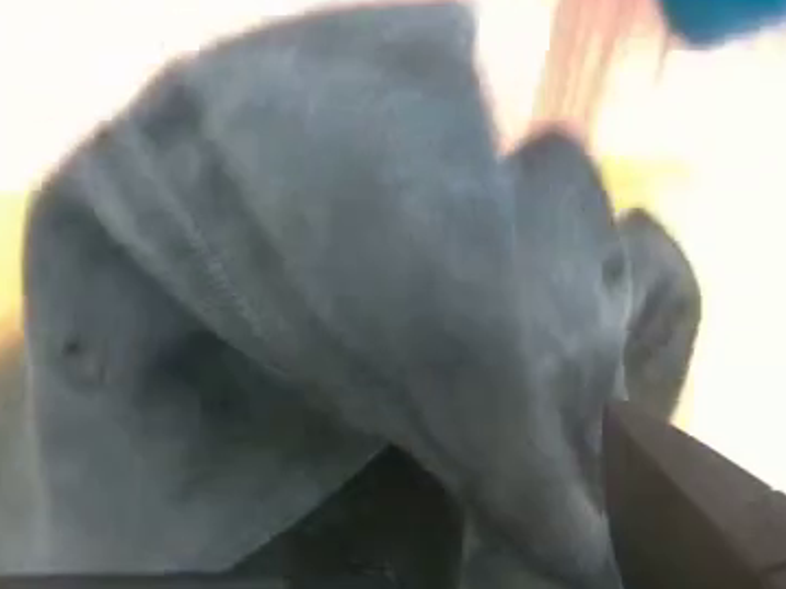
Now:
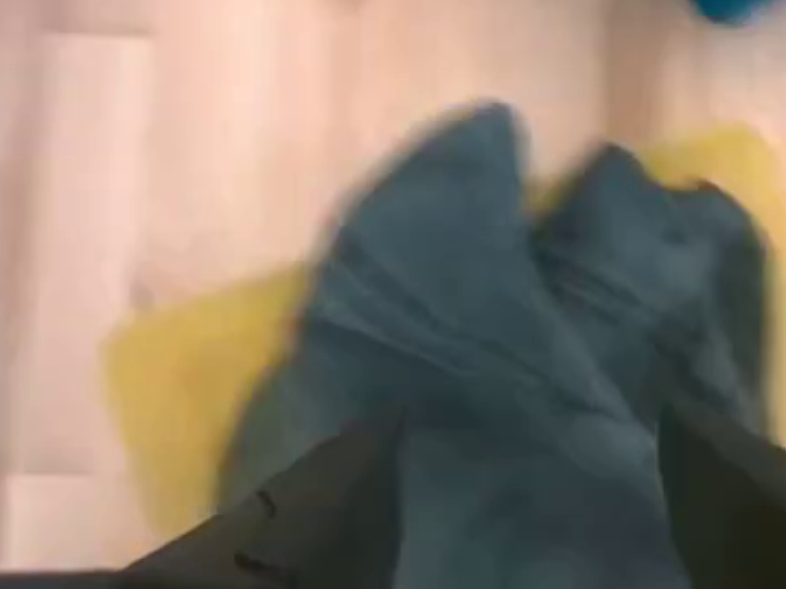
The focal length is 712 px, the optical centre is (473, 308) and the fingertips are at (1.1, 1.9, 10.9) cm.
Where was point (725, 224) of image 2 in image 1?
[663, 269]
